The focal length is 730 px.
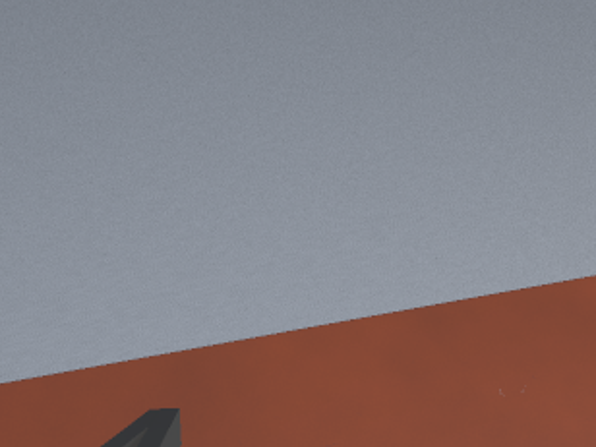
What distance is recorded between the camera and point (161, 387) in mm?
253

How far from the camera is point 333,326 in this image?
27.4 cm

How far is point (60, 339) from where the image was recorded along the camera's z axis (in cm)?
122.1

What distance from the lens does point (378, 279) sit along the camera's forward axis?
1344 mm

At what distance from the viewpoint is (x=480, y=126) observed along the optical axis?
167.5 centimetres

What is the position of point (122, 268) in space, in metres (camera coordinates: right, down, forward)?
(-0.311, 0.078, 1.329)

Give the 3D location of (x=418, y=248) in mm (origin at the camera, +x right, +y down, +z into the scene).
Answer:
(234, 48, 1402)

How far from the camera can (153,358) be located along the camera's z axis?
0.260 meters

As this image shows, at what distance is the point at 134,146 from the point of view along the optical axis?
1553mm

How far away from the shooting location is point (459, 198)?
150.5 cm

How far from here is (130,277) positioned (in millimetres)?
1315
